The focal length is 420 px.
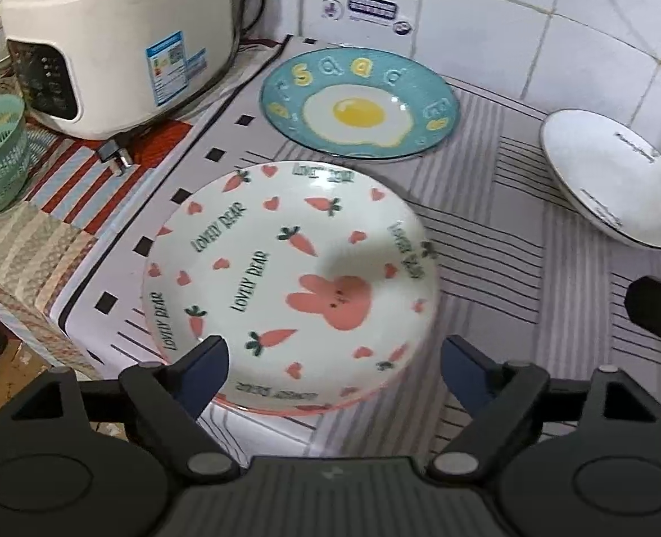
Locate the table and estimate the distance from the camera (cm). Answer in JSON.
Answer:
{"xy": [520, 291], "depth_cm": 33.4}

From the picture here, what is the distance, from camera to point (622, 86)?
0.372m

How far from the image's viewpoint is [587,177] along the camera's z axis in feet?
1.336

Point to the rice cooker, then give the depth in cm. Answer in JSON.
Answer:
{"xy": [122, 9], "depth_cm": 27.1}

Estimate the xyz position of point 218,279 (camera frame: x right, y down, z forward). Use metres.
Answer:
(-0.083, 0.009, 0.309)

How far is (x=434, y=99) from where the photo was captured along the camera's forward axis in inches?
16.87

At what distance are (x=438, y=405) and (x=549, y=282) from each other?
15.6 cm

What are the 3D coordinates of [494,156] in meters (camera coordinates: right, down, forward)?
(0.175, -0.118, 0.418)

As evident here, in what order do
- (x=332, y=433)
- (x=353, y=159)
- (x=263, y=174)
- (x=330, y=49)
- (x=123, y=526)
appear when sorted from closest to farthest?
(x=123, y=526) < (x=332, y=433) < (x=263, y=174) < (x=353, y=159) < (x=330, y=49)

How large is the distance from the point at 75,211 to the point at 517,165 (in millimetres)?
450

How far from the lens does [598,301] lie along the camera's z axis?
0.330 m

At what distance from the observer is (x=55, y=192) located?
35.7 centimetres

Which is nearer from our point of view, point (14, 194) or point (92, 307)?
point (92, 307)

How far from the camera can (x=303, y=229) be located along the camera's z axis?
33.7 cm

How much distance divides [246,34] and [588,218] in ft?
1.565

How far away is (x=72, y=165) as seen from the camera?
0.376m

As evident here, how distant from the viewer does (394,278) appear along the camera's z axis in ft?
1.007

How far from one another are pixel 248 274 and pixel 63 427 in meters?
0.253

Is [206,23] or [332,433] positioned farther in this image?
[206,23]
